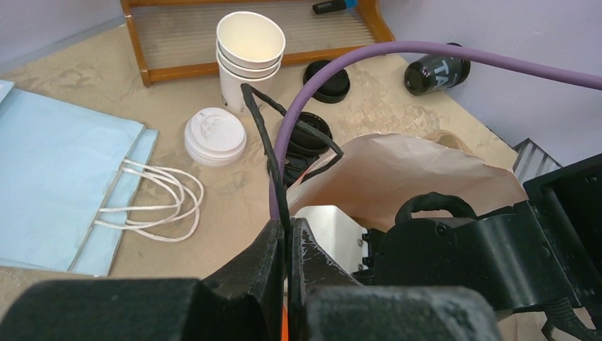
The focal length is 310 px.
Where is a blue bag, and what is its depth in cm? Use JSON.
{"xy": [57, 163], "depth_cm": 37.9}
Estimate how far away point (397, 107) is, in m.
0.607
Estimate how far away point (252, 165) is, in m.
0.470
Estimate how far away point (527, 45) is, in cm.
55.4
